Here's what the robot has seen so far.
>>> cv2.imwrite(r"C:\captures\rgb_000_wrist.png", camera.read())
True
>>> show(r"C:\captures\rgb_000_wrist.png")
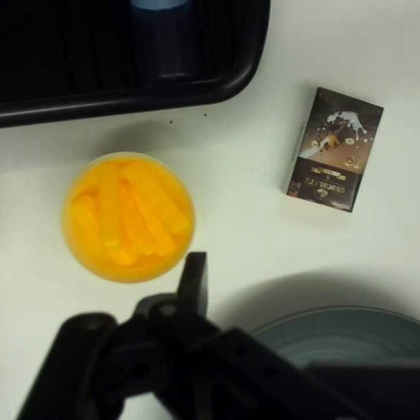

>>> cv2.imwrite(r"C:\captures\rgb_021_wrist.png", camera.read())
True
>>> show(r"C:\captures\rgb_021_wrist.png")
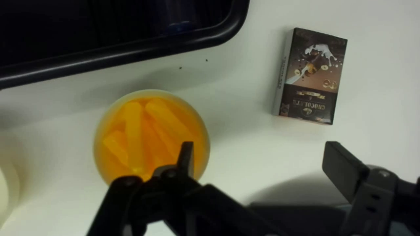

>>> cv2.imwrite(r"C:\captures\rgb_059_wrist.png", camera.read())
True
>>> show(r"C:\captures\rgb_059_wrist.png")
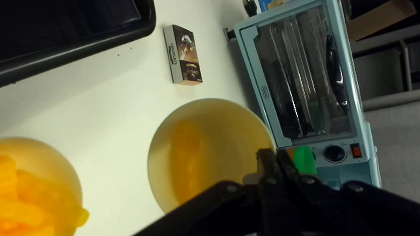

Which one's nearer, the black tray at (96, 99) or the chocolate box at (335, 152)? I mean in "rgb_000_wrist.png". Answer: The black tray is in front.
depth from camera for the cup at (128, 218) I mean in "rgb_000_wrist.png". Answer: Somewhere near 25.6 centimeters.
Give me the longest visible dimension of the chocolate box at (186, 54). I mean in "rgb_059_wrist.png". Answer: I'd put the chocolate box at (186, 54) at 8.0 centimeters.
